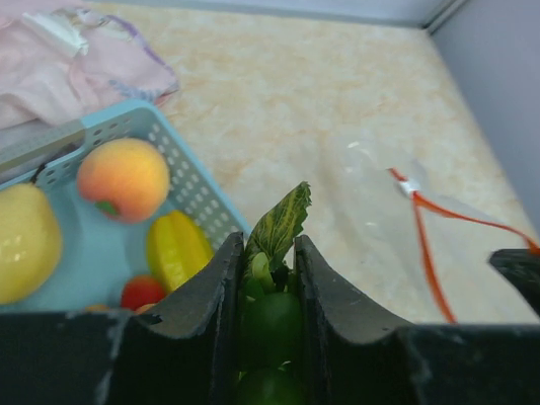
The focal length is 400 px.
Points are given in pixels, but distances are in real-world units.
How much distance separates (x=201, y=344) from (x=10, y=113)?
13.69 inches

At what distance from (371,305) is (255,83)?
0.49 metres

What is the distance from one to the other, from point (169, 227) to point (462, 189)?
503mm

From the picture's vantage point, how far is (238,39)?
554mm

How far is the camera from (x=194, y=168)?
0.35m

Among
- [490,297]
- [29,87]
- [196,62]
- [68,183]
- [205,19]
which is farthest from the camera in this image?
[490,297]

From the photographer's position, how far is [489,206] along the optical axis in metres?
0.67

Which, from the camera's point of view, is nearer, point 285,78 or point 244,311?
point 244,311

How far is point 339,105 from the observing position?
594 millimetres

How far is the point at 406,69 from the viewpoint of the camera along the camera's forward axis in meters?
0.71

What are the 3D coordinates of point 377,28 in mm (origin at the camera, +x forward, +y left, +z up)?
(722, -199, 322)

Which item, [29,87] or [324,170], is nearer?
[29,87]

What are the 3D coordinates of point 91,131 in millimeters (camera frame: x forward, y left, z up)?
(328, 149, 60)

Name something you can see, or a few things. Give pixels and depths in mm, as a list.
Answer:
- light-blue basket (198, 188): 365 mm
- green grapes (272, 330): 113 mm
- yellow pear (0, 244): 272 mm

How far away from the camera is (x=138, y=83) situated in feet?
1.34

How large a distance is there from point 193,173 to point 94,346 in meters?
0.33

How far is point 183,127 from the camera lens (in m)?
0.46

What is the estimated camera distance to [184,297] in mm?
90
